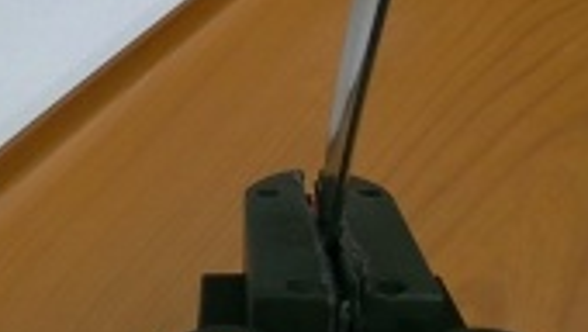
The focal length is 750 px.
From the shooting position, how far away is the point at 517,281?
0.735 ft

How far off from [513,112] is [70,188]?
152mm

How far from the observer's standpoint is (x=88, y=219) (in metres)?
0.23

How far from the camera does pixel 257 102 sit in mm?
261

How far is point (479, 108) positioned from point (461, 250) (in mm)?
59

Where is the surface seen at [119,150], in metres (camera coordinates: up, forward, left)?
(0.005, 0.244, 0.058)

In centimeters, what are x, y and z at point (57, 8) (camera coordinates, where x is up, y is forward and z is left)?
(6.1, 28.7, 9.2)

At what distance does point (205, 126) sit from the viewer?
25.3 centimetres

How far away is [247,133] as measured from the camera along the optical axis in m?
0.25

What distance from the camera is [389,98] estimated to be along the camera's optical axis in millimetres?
265

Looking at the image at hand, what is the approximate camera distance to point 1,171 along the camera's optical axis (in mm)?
231

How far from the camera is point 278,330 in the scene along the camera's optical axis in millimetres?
80

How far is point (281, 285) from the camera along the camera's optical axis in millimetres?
83

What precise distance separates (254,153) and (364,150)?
3.7 cm

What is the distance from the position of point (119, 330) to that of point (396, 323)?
14.3 cm

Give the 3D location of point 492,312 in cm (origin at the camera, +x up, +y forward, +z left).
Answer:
(-4.2, 21.7, -5.6)

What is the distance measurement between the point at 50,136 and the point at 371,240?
0.17m

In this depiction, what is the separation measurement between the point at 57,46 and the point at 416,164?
0.453 ft
